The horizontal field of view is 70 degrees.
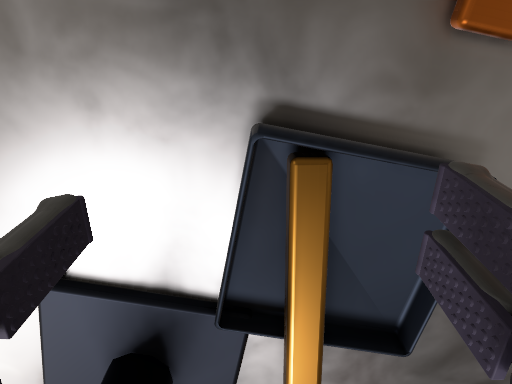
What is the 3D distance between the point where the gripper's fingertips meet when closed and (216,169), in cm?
8.3

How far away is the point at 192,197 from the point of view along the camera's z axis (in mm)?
214

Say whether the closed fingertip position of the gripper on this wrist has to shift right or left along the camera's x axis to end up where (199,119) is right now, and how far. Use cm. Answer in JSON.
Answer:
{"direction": "left", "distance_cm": 3.1}

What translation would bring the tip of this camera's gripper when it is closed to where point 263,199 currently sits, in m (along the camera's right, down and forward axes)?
(0.004, -0.005, 0.081)

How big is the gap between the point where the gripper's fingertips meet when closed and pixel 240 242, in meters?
0.10

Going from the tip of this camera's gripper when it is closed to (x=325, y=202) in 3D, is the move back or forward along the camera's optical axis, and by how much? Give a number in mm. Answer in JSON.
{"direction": "forward", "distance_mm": 54}

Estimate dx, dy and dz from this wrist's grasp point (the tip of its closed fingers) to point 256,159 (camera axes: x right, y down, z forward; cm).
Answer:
(0.0, -2.8, 7.1)

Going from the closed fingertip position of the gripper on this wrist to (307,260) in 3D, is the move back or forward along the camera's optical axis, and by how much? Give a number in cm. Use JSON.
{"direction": "forward", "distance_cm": 6.3}

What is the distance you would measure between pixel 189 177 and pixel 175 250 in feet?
0.17

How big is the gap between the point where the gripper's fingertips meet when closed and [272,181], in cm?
7.8

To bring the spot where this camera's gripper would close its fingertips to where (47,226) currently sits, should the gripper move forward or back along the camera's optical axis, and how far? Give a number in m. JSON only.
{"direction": "back", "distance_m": 0.024}

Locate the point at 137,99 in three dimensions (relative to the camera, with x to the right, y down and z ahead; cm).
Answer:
(-6.2, -4.9, 19.0)

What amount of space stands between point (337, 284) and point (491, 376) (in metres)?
0.14

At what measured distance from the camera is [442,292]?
0.12 m

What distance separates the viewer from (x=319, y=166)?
179 millimetres

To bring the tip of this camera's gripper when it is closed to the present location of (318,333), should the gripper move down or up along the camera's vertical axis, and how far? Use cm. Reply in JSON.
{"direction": "down", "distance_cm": 7.1}

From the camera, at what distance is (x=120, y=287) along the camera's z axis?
0.24 meters

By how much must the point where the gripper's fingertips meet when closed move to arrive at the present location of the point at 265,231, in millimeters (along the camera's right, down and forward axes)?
(5, 14, 90)

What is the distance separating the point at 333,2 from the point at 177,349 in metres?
0.23

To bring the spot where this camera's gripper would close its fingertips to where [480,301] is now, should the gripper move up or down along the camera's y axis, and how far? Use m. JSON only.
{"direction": "down", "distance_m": 0.020}
